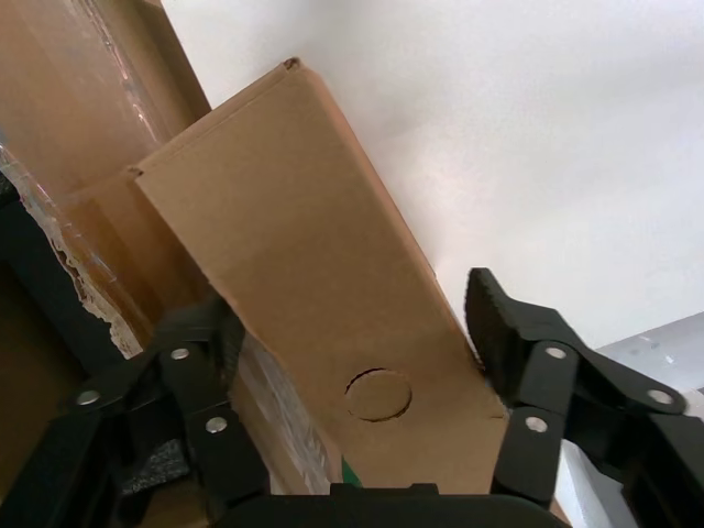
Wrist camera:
Is the spot at pixel (697, 163) farther from the camera than the spot at pixel (345, 23), or is it the other way around? Answer: spot at pixel (697, 163)
Looking at this photo, what's the depth of the spot at pixel (449, 66)? Answer in mm. Leave out the unit. Answer: 334
Give me the range from the camera to the spot at pixel (628, 39). Answer in mm. Leave out the unit. Answer: 346
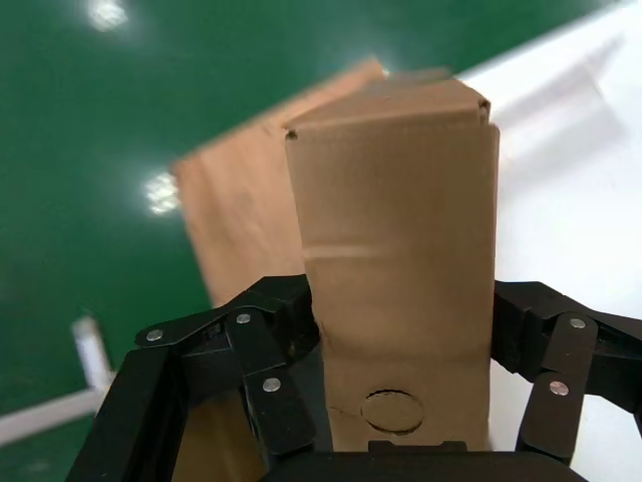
Is the spot at pixel (583, 129) farther from the camera than the spot at pixel (236, 29), or is it the other way around? Answer: spot at pixel (236, 29)
Looking at this photo, what's the depth of the spot at pixel (161, 43)? Answer in mm. Leave out the unit. Answer: 636
Give me the range from the camera to the spot at pixel (93, 123). Answer in mm. Leave out the unit. Answer: 658
